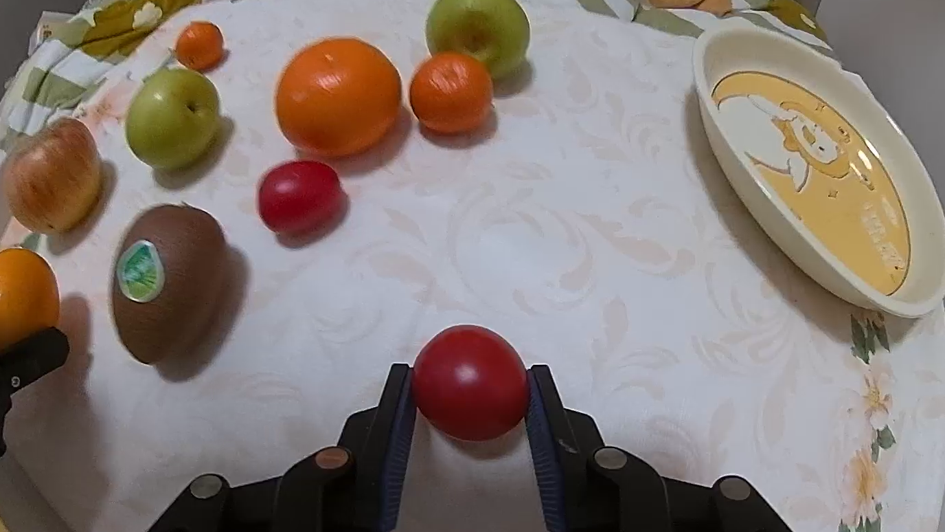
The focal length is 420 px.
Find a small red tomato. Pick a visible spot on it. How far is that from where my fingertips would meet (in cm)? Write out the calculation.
Where the fingertips would meet: at (470, 389), depth: about 12.9 cm
Small red tomato: at (470, 381), depth: about 10.3 cm
Ahead = object depth - fingertip depth = 10.3 - 12.9 = -2.6 cm
Right of the fingertips: about 0.0 cm
Down from the fingertips: about -1.0 cm
Distance = sqrt(ahead^2 + right^2 + down^2) = sqrt((-2.6)^2 + 0.0^2 + (-1.0)^2) = 2.8 cm
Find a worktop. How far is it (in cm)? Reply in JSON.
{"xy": [569, 244], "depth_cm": 15.9}
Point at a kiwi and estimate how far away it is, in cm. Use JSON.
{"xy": [169, 283], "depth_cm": 11.8}
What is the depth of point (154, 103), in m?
0.15
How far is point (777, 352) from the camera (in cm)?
13.5
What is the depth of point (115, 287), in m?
0.11
